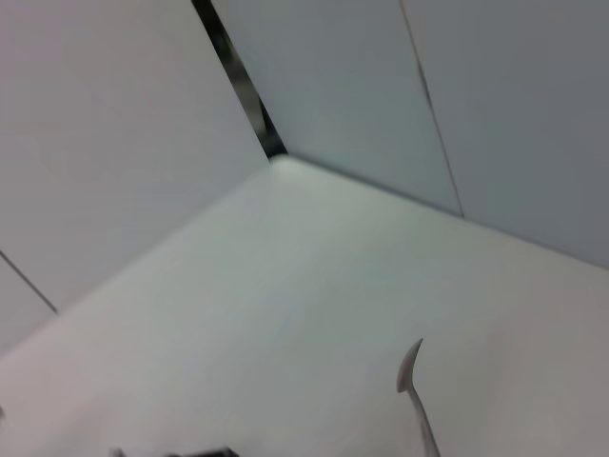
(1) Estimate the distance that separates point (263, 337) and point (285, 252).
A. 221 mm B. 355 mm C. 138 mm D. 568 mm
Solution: C
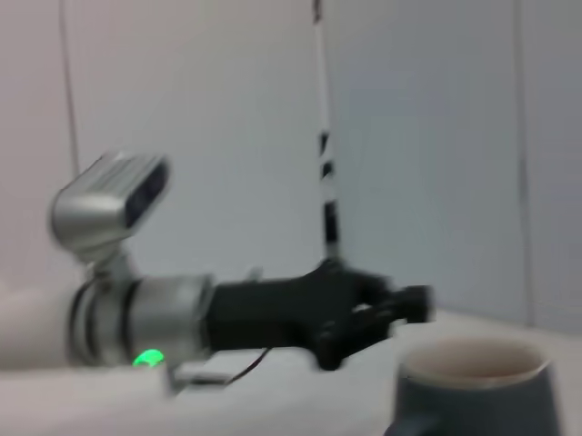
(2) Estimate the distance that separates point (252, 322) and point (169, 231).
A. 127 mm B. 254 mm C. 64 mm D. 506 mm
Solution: D
